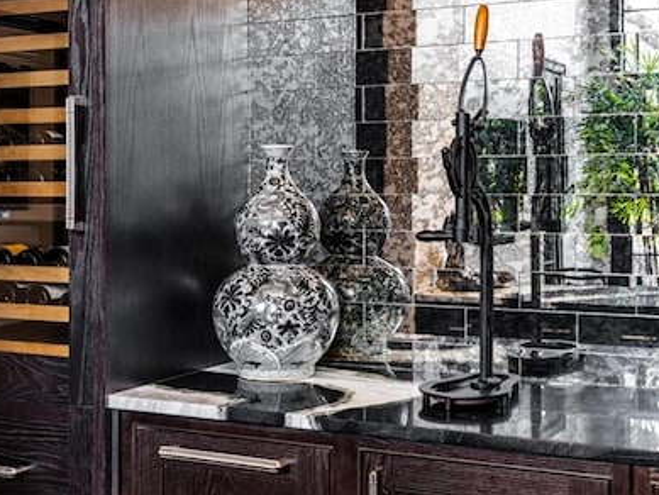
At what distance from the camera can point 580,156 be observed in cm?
226

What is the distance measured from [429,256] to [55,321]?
33.9 inches

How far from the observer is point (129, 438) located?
2.17 meters

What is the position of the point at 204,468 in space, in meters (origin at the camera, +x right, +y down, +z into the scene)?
(-0.25, 0.44, 2.08)

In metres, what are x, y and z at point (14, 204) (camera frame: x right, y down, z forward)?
(-0.70, -0.10, 2.35)

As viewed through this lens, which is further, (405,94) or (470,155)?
(405,94)

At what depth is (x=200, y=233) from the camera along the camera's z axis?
2506 millimetres

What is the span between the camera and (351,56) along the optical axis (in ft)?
8.25

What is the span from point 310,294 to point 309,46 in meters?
0.68

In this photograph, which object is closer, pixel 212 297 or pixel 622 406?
pixel 622 406

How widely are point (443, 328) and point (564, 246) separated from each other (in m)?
0.36

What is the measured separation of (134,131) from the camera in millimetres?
2265

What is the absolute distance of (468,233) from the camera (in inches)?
79.2

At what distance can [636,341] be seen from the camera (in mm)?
2213

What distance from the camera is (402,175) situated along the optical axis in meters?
2.47

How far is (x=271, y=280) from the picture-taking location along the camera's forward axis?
7.41ft

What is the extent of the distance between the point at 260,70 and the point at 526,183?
77 cm

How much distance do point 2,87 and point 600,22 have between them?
1335mm

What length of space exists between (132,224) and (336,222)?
506mm

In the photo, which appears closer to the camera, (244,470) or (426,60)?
(244,470)

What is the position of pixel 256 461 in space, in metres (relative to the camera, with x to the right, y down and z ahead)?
(-0.14, 0.41, 2.01)
